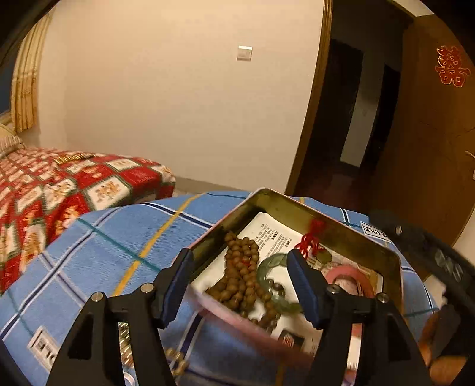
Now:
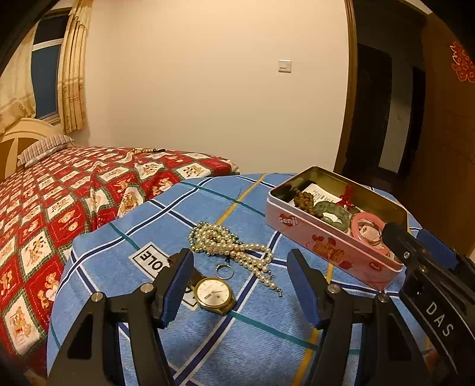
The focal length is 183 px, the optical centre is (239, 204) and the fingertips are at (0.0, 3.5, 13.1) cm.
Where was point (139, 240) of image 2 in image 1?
[31, 323]
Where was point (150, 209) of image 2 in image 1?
[39, 269]
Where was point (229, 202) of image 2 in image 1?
[129, 260]
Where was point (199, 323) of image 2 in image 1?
out of view
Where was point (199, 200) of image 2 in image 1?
[92, 255]
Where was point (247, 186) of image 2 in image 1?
[159, 223]
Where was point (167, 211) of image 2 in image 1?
[55, 275]
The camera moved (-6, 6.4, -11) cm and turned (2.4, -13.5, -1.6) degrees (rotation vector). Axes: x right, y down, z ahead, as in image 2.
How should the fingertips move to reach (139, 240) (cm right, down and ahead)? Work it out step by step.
In image 1: (31, 323)
Lens distortion: too large to triangulate
Depth ≈ 19.8 cm
Right of the camera ≈ -12.3 cm
Down from the camera ≈ 4.4 cm
From the fingertips = (right, down, depth) − fingertips = (-12.3, 4.4, 19.8) − (0.0, 3.5, 13.1) = (-12.3, 0.9, 6.7) cm
Between the fingers? no
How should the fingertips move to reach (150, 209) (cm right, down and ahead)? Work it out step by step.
In image 1: (39, 269)
Lens distortion: too large to triangulate
Depth ≈ 25.2 cm
Right of the camera ≈ -13.5 cm
Down from the camera ≈ 0.7 cm
From the fingertips = (right, down, depth) − fingertips = (-13.5, 0.7, 25.2) − (0.0, 3.5, 13.1) = (-13.5, -2.8, 12.1) cm
Between the fingers? no
